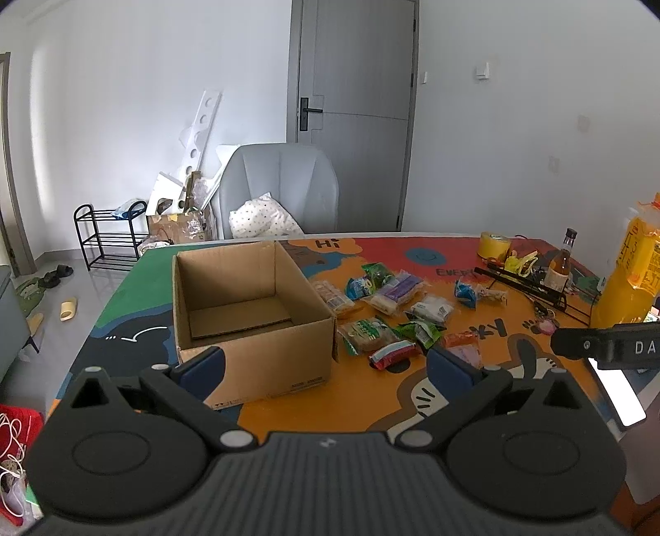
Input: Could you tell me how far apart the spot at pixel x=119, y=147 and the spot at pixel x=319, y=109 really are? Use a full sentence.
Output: The distance from the spot at pixel x=119, y=147 to the spot at pixel x=319, y=109 is 1.47m.
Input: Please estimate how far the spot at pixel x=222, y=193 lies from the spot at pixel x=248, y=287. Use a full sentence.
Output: The vector from the spot at pixel x=222, y=193 to the spot at pixel x=248, y=287 has a length of 0.77m.
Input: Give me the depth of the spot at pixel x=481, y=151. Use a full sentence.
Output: From the viewpoint of this photo, the spot at pixel x=481, y=151 is 1.21m away.
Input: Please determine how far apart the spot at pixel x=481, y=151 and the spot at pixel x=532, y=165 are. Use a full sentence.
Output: Taking depth into account, the spot at pixel x=481, y=151 and the spot at pixel x=532, y=165 are 0.36m apart.
